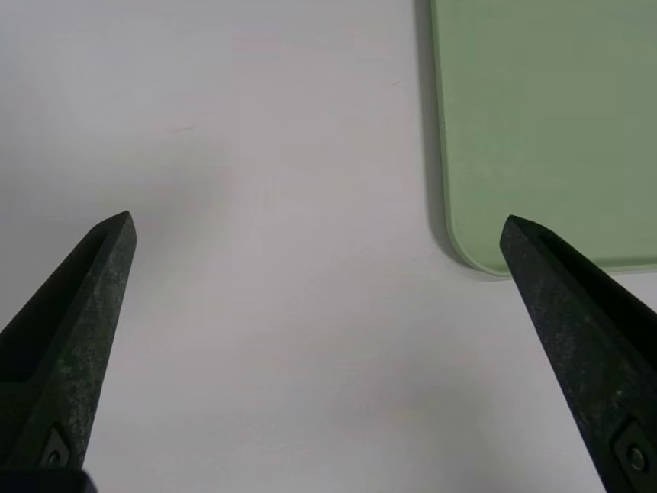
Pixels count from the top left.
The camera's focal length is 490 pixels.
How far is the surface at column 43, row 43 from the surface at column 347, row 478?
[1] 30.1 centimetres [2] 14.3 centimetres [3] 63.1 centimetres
1

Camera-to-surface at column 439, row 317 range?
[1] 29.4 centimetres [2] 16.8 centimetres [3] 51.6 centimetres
1

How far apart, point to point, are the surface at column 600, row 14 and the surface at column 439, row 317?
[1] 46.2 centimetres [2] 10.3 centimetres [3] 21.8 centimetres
3

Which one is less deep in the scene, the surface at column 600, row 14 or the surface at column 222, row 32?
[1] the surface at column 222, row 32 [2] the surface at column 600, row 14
1

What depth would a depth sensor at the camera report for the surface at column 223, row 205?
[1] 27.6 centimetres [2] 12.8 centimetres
1

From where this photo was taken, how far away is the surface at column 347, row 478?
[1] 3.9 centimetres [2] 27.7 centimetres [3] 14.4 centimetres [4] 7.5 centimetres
2

